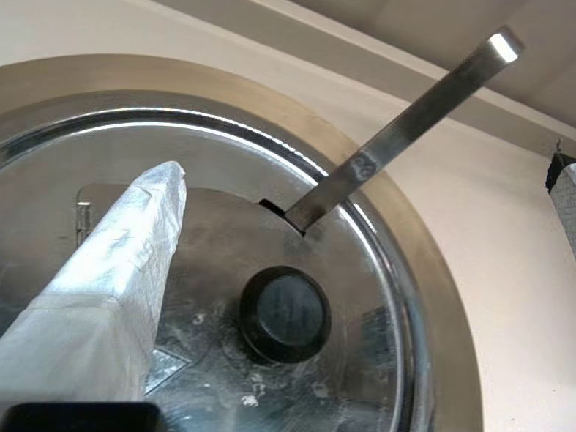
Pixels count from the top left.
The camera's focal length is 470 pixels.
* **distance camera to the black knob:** 0.21m.
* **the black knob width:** 0.04m.
